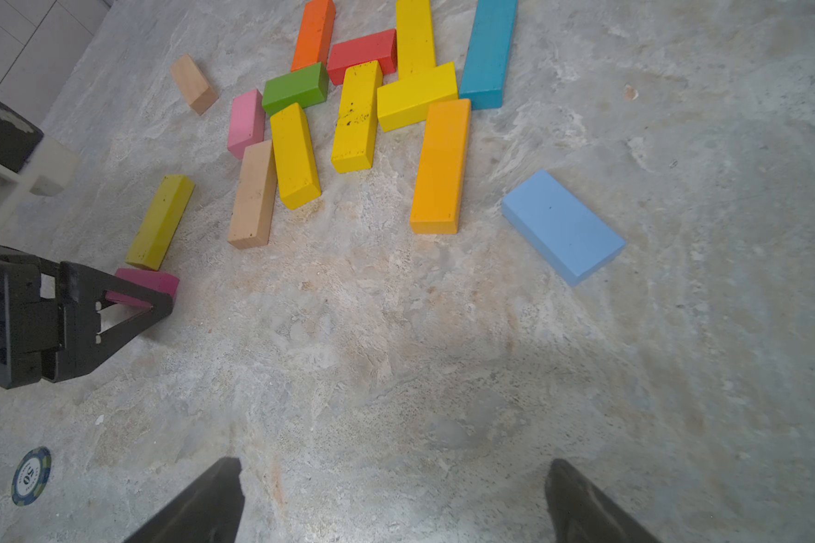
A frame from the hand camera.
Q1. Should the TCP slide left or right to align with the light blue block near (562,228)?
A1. Pretty sure it's right.

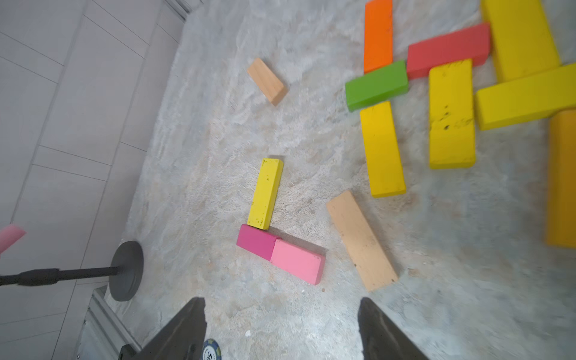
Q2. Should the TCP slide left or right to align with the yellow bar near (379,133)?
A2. Pretty sure it's right.

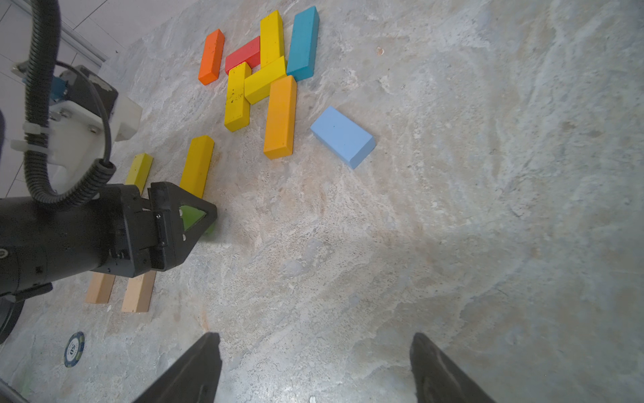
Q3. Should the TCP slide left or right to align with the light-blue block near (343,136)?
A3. Pretty sure it's right.

